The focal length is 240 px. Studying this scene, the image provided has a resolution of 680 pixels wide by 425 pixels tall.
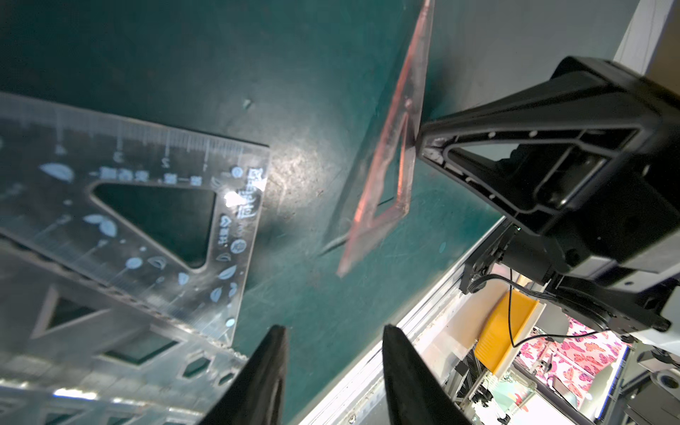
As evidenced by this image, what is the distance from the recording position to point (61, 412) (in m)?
0.077

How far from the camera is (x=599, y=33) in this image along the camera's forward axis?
26.1 centimetres

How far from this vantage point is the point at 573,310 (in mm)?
276

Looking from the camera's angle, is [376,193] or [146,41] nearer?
[146,41]

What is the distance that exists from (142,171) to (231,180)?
0.077ft

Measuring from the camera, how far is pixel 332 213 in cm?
11.7

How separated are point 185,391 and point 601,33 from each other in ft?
1.557

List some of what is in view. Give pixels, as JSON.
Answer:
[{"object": "clear set square", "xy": [154, 205]}]

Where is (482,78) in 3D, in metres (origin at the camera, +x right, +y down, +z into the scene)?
(0.093, -0.077, 0.152)

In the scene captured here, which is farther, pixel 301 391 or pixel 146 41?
pixel 301 391

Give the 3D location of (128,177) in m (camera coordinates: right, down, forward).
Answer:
(-0.056, -0.007, 0.064)

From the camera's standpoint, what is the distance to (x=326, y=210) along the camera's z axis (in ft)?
0.374

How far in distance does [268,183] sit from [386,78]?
6.7 centimetres

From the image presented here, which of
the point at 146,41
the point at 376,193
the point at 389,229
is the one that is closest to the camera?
the point at 146,41

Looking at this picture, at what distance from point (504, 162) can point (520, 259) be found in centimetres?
25.5

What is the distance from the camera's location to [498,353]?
621 mm

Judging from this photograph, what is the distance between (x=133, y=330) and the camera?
0.081m

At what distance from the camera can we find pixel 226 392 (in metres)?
0.063
